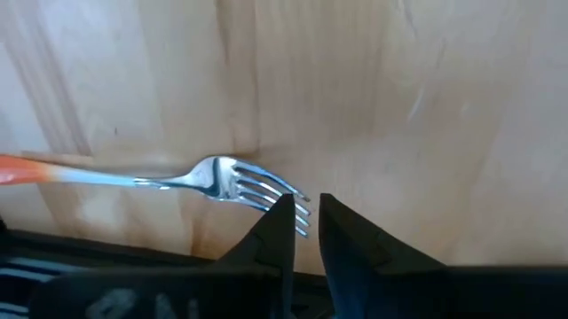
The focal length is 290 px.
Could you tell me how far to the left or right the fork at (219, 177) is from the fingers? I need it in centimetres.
left by 4.0 cm
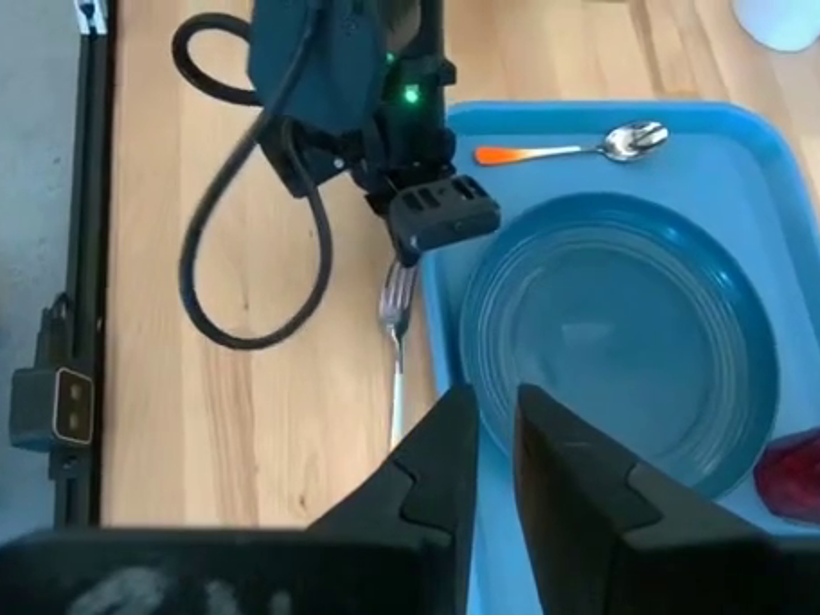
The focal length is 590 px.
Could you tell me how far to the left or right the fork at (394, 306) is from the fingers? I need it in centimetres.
left by 4.0 cm
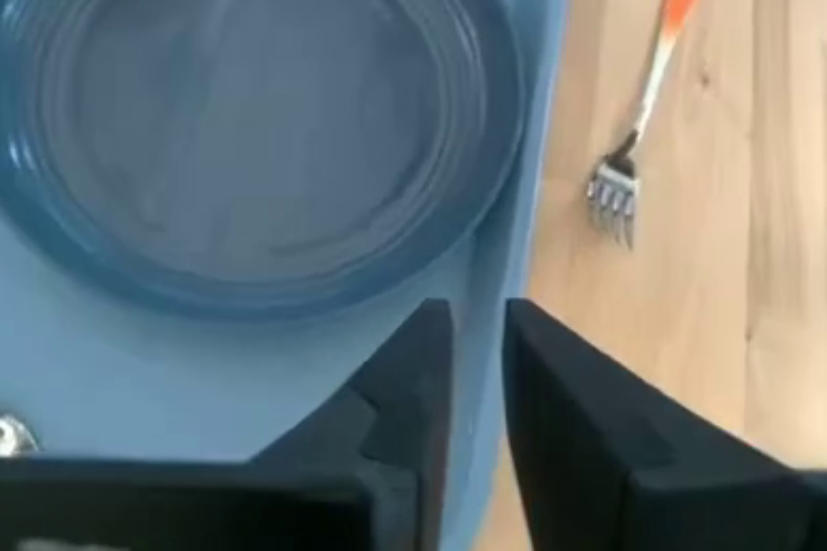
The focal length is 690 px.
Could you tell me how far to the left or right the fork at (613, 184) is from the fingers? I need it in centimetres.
right by 9.5 cm
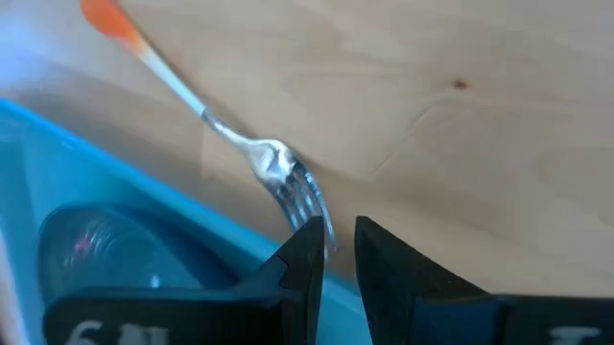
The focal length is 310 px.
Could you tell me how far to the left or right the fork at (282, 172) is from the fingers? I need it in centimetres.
left by 2.2 cm
